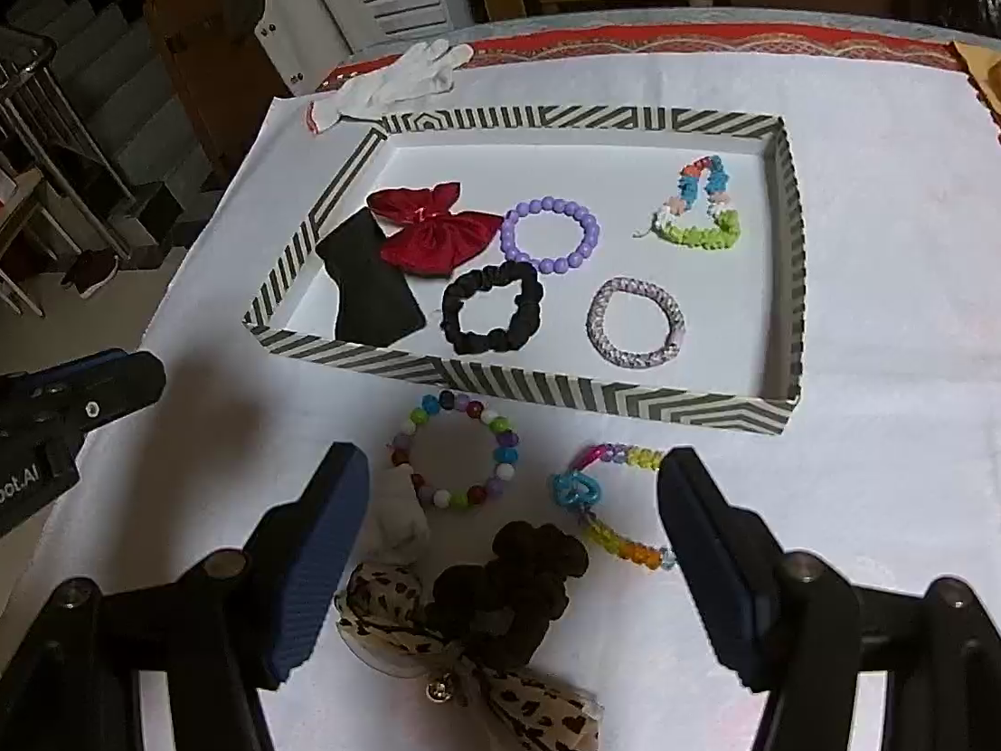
With the leopard-print bow at (x=550, y=719) as the goal, is the required motion of the striped tray at (x=766, y=413) to the left or to the right in the image?
(A) right (B) left
Answer: (B) left
vertically in the picture, does the black scrunchie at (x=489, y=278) go down or up to reach the leopard-print bow at (x=550, y=719)?
(A) down (B) up
Answer: (A) down
relative to the striped tray at (x=766, y=413), is the black scrunchie left or right in the picture?
(A) left (B) right
Answer: (A) left
quick one: in the image, would the striped tray at (x=766, y=413) go down or up to get to the red bow at (x=434, y=242)?
(A) down (B) up
Answer: (B) up
Is the black scrunchie narrow enough for gripper fingers that max out at 10cm?
(A) No (B) Yes
Answer: (B) Yes
Would getting the striped tray at (x=766, y=413) to the black scrunchie involve moving it closer to the camera or farther from the camera?
(A) farther (B) closer
Answer: (A) farther
From the camera's point of view, does the red bow at (x=434, y=242) need to move closer or farther to get to the leopard-print bow at (x=550, y=719)?
(A) closer (B) farther
Answer: (A) closer
To bring the striped tray at (x=766, y=413) to the red bow at (x=434, y=242), should the robot move it toward the left or the right side of the image?
(A) left (B) right
Answer: (A) left
